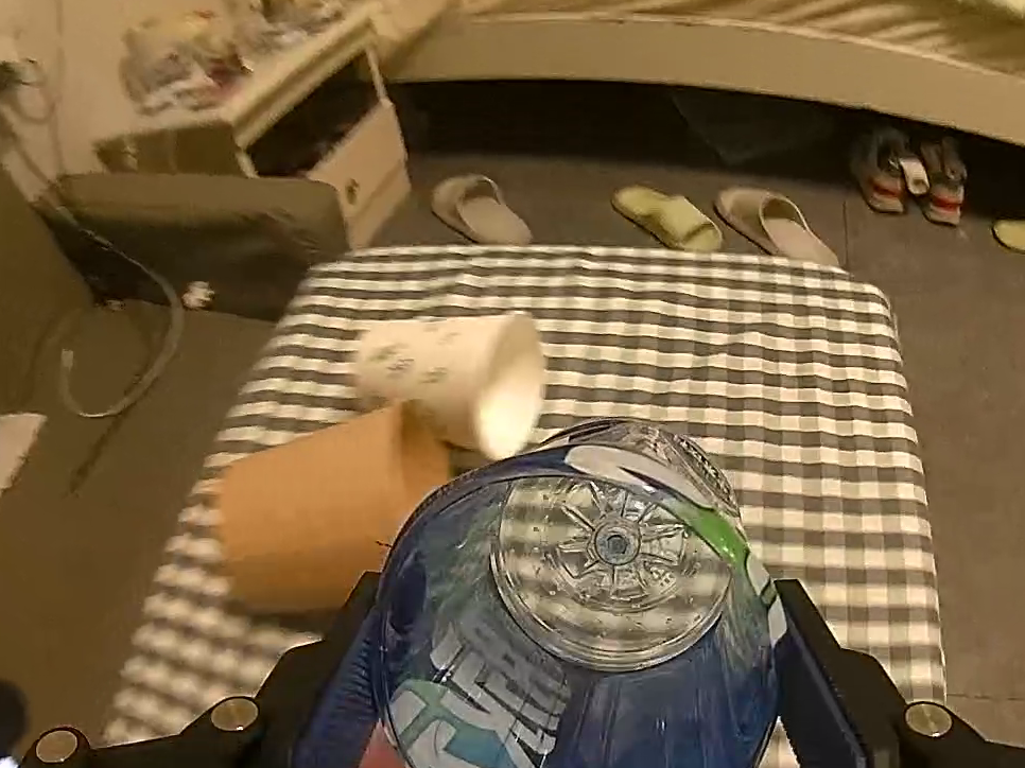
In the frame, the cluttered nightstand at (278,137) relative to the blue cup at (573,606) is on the left.
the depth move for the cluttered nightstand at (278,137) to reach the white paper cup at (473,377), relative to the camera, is closer
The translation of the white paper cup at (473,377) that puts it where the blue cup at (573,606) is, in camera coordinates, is 1.8 inches to the right, 1.7 inches down and 7.6 inches back.
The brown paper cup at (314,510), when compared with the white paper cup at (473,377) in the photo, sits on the left.
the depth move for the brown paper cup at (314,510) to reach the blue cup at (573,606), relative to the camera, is closer
